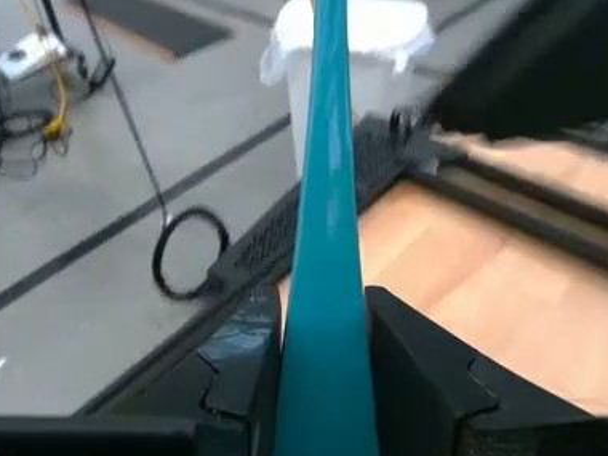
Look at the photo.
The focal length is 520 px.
> Tell me the distance from the viewpoint to the spot at pixel 39,8. (in m) Roughly is fine.
3.0
> Between the spot at pixel 194,26 and the spot at pixel 226,373, which is at greater depth?
spot at pixel 194,26
> How far off is the spot at pixel 220,5 from whoever took this picture (m)? Roughly is fine.
3.3
> camera to the spot at pixel 576,146 distance pls
(in m) Roughly is fine.
0.6
